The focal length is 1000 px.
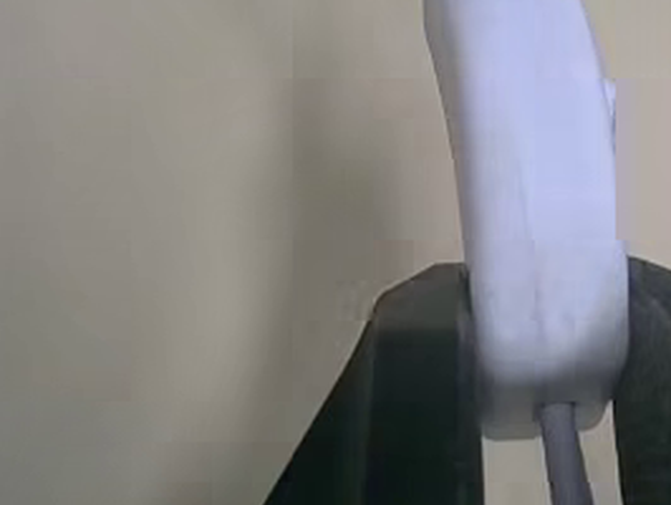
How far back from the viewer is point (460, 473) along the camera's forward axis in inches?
2.62

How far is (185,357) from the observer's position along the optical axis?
13.5 centimetres

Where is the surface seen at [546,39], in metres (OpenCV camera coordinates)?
(0.019, -0.020, 0.089)

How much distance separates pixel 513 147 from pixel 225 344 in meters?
0.065

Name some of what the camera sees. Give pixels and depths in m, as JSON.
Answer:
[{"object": "switch", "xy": [523, 147], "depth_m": 0.084}]

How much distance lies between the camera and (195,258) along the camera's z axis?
14.4cm

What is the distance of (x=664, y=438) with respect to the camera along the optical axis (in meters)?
0.071

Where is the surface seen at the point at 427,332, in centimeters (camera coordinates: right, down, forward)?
(0.7, 0.6, 7.6)

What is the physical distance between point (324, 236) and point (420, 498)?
8.5 centimetres

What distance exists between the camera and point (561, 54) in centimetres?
8.8

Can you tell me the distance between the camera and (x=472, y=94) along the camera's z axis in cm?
8.7

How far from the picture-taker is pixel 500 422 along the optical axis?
0.085 meters

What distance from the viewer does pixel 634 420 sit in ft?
0.259
